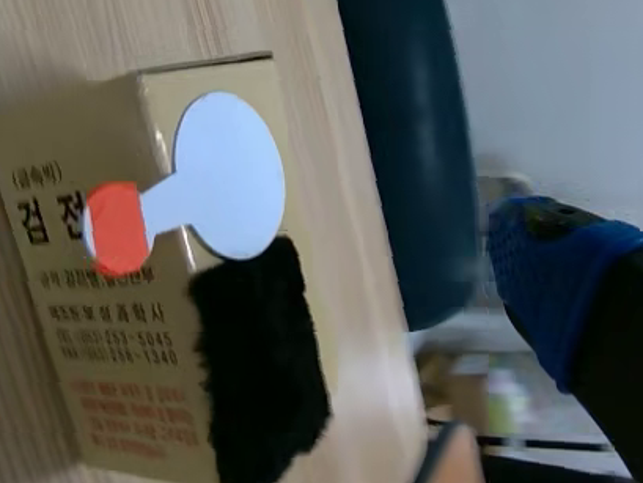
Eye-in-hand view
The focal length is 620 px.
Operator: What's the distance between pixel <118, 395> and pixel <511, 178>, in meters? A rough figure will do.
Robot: Approximately 2.17 meters.
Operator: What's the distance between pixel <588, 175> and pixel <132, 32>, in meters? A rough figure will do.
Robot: Approximately 2.31 meters.
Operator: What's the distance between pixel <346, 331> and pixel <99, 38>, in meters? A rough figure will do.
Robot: Approximately 0.33 meters.
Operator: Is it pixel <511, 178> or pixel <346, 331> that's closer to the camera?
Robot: Pixel <346, 331>.
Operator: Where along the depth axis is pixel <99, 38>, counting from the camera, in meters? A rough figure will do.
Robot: Approximately 0.33 meters.
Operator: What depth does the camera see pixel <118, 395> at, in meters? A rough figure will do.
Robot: Approximately 0.28 meters.
